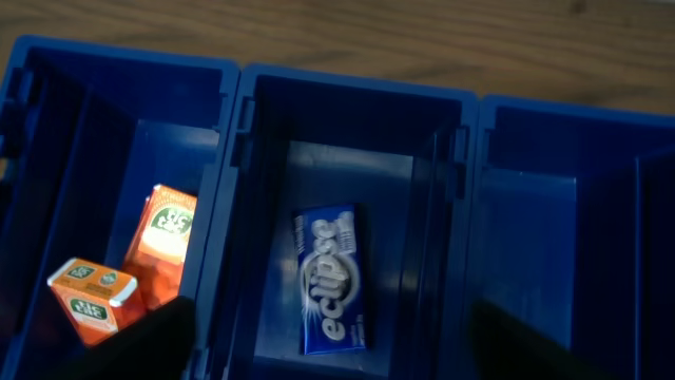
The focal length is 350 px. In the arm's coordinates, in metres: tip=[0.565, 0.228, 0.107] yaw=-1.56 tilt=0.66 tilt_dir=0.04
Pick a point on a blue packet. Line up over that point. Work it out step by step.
Blue packet: pixel (332, 277)
Spot straight below the gripper: (339, 277)
Offset right in the picture ≈ -0.003 m
Offset up in the picture ≈ 0.000 m
Picture right, in the arm's axes = (cos(yaw), sin(yaw)) = (cos(-1.56), sin(-1.56)) = (0.011, -1.000)
Picture up, in the arm's axes = (-sin(yaw), cos(yaw)) = (1.000, 0.011)
Move = offset right × picture right + offset up × picture up = -0.003 × (0.011, -1.000) + 0.000 × (1.000, 0.011) = (0.000, 0.003) m
Goal = tip + move = (0.565, 0.228) + (0.000, 0.003) = (0.565, 0.231) m
Length of the move = √(0.000² + 0.003²) = 0.003 m
Lined up to begin with (within 0.02 m)? 0.003 < 0.02, so yes
